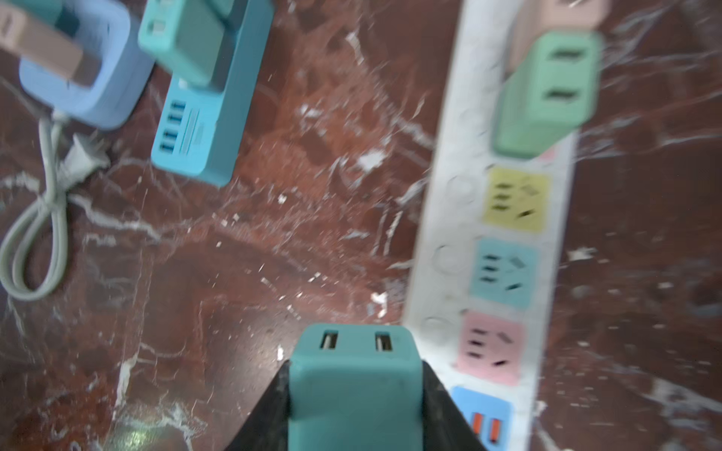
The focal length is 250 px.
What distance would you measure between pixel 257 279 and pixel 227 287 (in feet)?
0.090

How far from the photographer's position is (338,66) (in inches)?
8.39

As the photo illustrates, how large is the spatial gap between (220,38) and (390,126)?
13.3 centimetres

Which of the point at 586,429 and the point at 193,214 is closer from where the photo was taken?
the point at 586,429

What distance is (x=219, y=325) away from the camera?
0.208 meters

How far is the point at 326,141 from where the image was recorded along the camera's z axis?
20.9cm

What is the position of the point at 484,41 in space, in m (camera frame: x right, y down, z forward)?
(0.087, -0.114, 0.166)

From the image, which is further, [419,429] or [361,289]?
[361,289]

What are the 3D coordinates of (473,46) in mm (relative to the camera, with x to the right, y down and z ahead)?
(80, -111, 167)

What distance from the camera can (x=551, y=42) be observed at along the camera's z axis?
0.116 m

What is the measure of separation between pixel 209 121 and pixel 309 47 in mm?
103

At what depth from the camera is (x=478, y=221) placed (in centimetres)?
15.7

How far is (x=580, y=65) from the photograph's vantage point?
0.371ft

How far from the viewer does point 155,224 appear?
226mm

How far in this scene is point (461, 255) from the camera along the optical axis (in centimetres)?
15.7

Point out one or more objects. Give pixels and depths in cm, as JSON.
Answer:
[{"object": "green charger", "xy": [547, 93], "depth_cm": 11.6}, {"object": "white power strip", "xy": [441, 218], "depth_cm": 16.1}, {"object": "tan charger", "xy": [554, 15], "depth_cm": 11.7}, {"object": "blue-green socket", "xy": [504, 273], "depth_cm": 15.2}, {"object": "yellow socket", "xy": [516, 199], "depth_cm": 15.5}]

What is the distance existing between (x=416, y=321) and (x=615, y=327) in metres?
0.135
